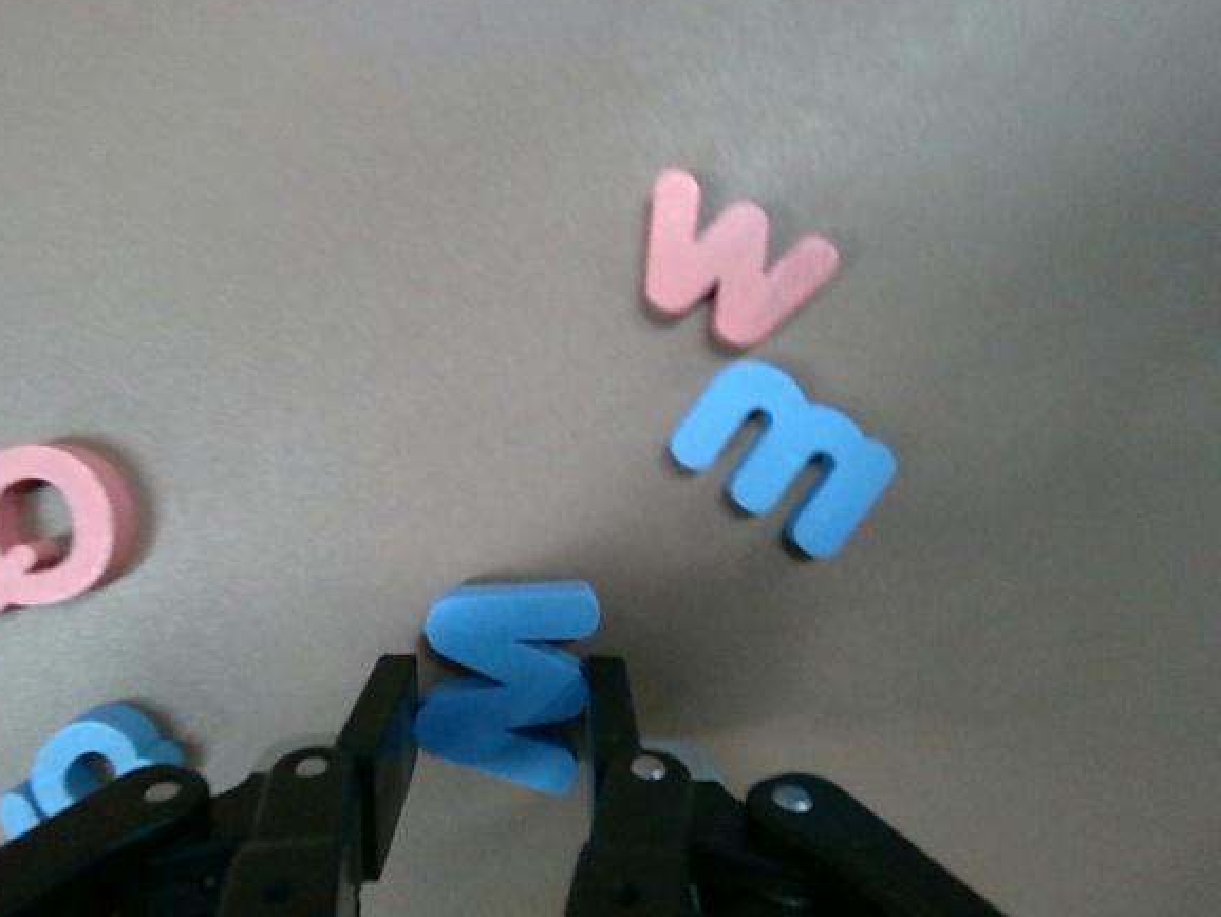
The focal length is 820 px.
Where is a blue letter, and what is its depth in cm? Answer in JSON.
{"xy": [505, 683], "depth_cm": 14.9}
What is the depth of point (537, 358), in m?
0.157
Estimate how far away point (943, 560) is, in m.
0.154
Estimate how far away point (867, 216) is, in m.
0.152
